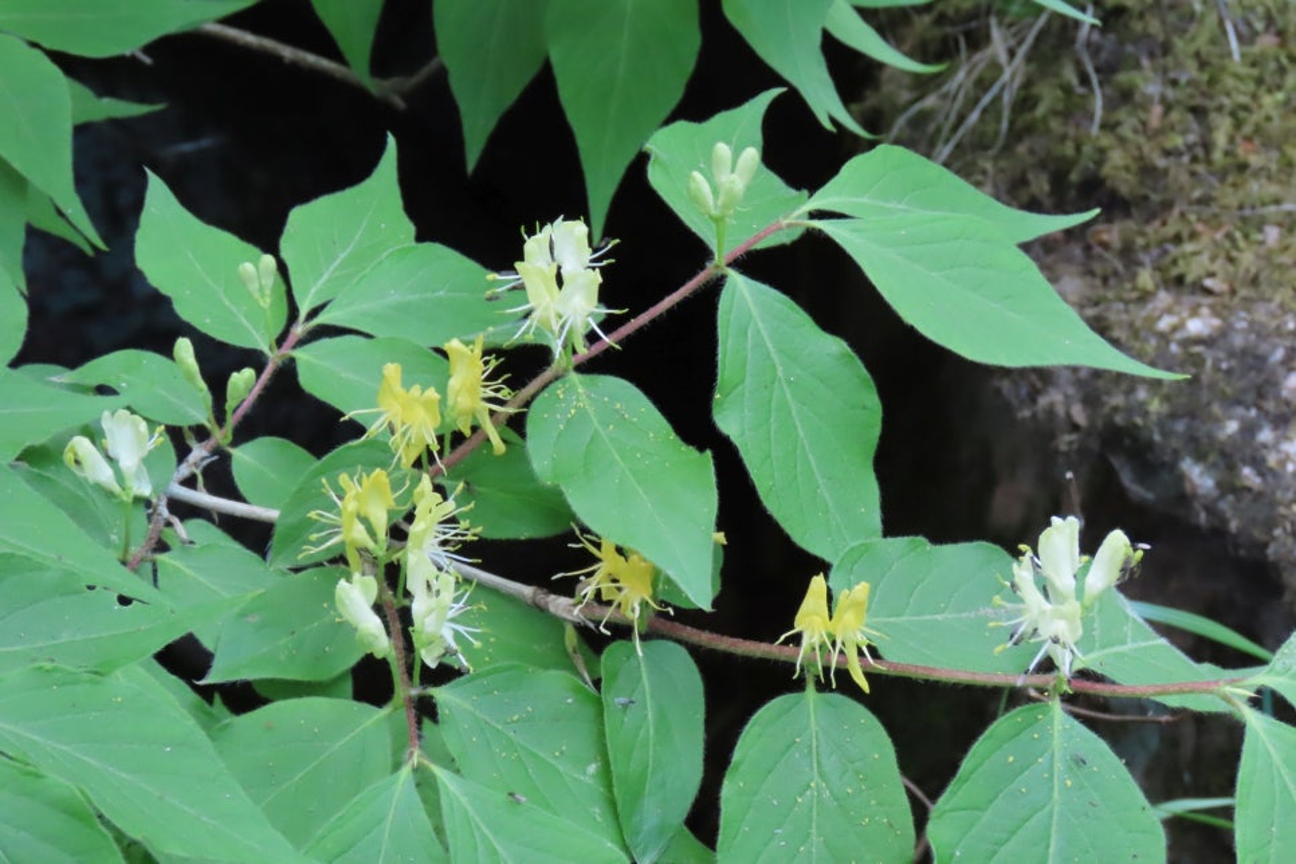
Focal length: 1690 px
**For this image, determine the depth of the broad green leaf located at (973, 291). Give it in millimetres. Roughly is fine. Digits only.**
298

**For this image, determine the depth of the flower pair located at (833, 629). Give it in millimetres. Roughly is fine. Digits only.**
299

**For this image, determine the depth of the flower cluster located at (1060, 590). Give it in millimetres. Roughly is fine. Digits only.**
297

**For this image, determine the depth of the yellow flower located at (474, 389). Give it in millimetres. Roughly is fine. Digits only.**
305

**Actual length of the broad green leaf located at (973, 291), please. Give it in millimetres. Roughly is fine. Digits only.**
69

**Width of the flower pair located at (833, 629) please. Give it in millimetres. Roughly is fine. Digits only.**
16

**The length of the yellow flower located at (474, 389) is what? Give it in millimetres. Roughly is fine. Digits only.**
22

